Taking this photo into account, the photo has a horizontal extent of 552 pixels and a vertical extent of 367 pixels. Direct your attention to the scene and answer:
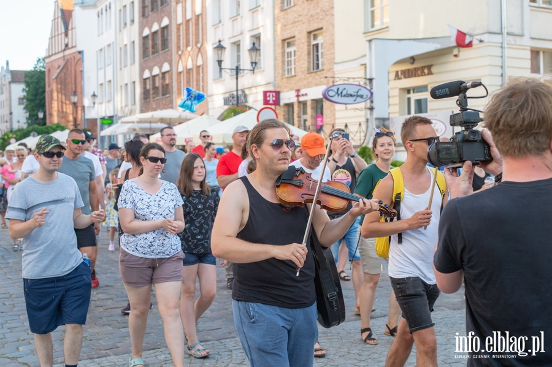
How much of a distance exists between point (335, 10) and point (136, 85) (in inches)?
983

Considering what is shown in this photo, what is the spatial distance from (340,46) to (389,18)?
2694 millimetres

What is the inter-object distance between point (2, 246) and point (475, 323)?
39.8 ft

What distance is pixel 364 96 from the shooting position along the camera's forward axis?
1862cm

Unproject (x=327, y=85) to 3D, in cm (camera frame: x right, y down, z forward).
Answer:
(194, -371, 2283)

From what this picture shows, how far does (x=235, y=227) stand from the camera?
3164 millimetres

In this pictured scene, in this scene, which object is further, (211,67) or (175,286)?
(211,67)

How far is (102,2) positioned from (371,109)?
39155mm

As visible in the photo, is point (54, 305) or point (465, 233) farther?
point (54, 305)

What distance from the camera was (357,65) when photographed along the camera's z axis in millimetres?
21109

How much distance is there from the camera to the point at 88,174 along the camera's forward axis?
728 cm

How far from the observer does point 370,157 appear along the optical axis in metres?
17.0

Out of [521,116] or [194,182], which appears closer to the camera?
[521,116]

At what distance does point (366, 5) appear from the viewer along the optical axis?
2070 cm

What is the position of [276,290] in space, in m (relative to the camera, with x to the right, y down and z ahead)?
(0.00, 0.57, 3.20)

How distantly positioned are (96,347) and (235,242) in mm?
3268

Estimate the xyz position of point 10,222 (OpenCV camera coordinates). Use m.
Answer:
(-2.03, 0.29, 4.60)

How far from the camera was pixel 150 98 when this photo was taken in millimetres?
41156

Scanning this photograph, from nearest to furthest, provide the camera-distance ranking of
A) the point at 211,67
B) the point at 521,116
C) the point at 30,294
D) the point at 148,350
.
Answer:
the point at 521,116 → the point at 30,294 → the point at 148,350 → the point at 211,67

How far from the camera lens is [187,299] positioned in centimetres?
557

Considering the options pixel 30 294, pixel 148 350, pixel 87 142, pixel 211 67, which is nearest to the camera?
pixel 30 294

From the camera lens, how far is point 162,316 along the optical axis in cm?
488

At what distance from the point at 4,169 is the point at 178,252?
10.4 metres
